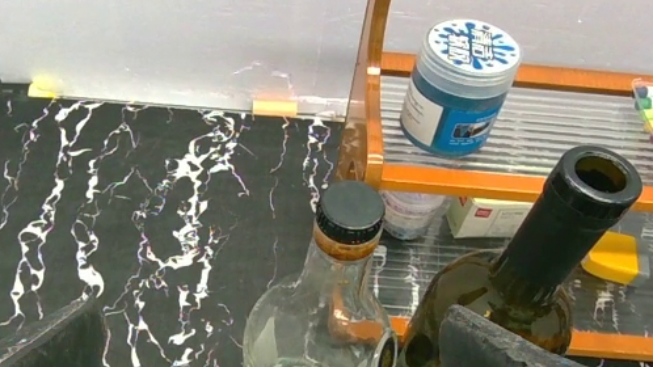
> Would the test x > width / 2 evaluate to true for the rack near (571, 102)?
yes
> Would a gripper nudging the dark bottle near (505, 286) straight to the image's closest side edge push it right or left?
right
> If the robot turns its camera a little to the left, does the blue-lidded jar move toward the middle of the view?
no
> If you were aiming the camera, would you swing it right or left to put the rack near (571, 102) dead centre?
right
